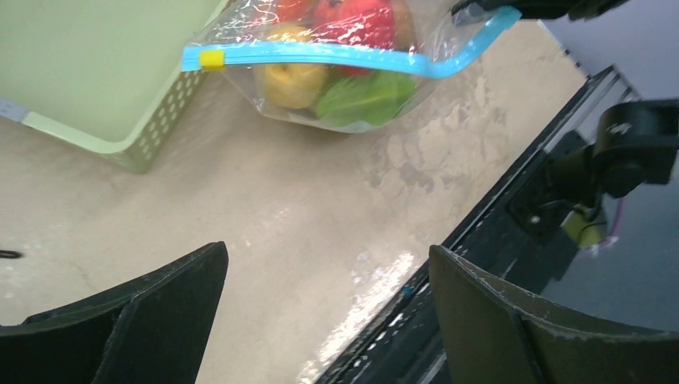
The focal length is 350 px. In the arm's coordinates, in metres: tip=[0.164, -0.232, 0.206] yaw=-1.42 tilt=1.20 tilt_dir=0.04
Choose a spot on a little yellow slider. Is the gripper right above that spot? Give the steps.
Little yellow slider: at (211, 59)
Where the gripper would land: (278, 287)
Error right in the image ≈ -0.065 m
Error up in the image ≈ 0.114 m
Image right, in the arm's axes = (cos(yaw), sin(yaw)) = (cos(-1.42), sin(-1.42)) = (0.150, -0.989)
Image up, in the arm's axes = (-sin(yaw), cos(yaw)) = (0.989, 0.150)
Move = error right × image right + error up × image up = -0.065 × (0.150, -0.989) + 0.114 × (0.989, 0.150) = (0.103, 0.081) m
New position = tip + move = (0.164, -0.232) + (0.103, 0.081) = (0.267, -0.151) m
Length of the move = √(0.103² + 0.081²) = 0.131 m
Lined up (within 0.02 m)? 0.131 ≥ 0.02, so no
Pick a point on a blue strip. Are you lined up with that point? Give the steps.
Blue strip: at (336, 58)
Where the gripper would land: (278, 287)
Error right in the image ≈ 0.008 m
Error up in the image ≈ 0.122 m
Image right, in the arm's axes = (cos(yaw), sin(yaw)) = (cos(-1.42), sin(-1.42)) = (0.150, -0.989)
Image up, in the arm's axes = (-sin(yaw), cos(yaw)) = (0.989, 0.150)
Move = error right × image right + error up × image up = 0.008 × (0.150, -0.989) + 0.122 × (0.989, 0.150) = (0.122, 0.010) m
New position = tip + move = (0.164, -0.232) + (0.122, 0.010) = (0.286, -0.222) m
Length of the move = √(0.122² + 0.010²) = 0.122 m
Lined up (within 0.02 m)? 0.122 ≥ 0.02, so no
